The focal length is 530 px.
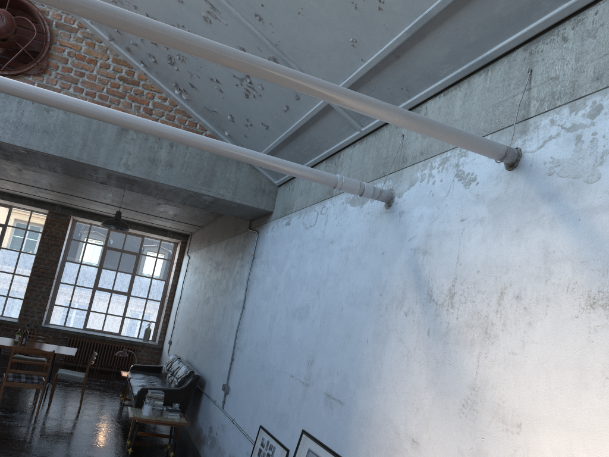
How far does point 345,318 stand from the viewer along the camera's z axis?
13.7ft

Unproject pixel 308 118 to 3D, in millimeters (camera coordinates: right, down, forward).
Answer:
(37, -1039, 4995)

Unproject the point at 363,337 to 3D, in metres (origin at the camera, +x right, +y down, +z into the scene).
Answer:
(0.43, 0.79, 3.83)

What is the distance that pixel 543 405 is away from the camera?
2.22 m

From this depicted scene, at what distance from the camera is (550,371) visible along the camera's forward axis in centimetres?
222

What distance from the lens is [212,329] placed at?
8781 millimetres

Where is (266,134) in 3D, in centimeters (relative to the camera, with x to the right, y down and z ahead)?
(-42, -106, 591)

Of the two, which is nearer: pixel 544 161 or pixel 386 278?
pixel 544 161

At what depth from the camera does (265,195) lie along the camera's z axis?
692 cm

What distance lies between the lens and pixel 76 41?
6.39 m

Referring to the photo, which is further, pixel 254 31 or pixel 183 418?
pixel 183 418

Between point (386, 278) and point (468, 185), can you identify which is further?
point (386, 278)

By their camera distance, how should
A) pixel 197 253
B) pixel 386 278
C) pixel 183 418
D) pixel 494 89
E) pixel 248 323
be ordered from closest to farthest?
pixel 494 89, pixel 386 278, pixel 248 323, pixel 183 418, pixel 197 253

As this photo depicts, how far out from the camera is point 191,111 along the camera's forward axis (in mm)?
6636

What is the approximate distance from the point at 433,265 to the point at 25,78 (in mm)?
5372

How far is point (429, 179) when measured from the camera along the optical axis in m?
3.50

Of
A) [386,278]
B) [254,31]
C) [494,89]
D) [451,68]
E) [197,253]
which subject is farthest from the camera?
[197,253]

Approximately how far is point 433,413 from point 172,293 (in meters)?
12.4

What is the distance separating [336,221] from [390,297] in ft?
4.52

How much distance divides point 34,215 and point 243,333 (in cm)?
988

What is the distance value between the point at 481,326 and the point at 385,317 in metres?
0.99

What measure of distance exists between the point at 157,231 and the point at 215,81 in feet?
31.1

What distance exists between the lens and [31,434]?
6984 millimetres
